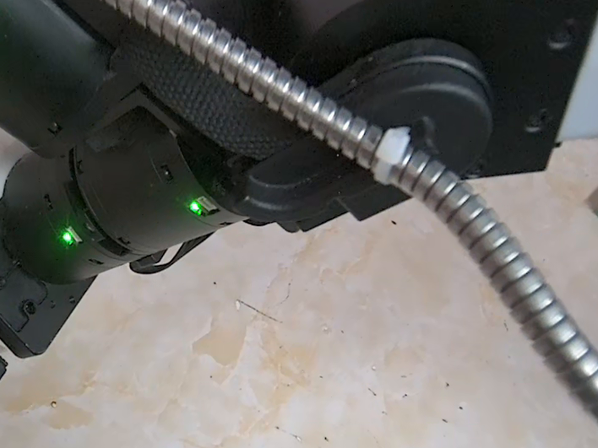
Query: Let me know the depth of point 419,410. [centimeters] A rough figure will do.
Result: I'd say 41 cm.
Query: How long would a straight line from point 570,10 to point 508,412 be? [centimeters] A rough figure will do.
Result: roughly 35 cm
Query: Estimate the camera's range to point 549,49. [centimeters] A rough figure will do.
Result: Approximately 14 cm.
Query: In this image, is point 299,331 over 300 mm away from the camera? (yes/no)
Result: yes
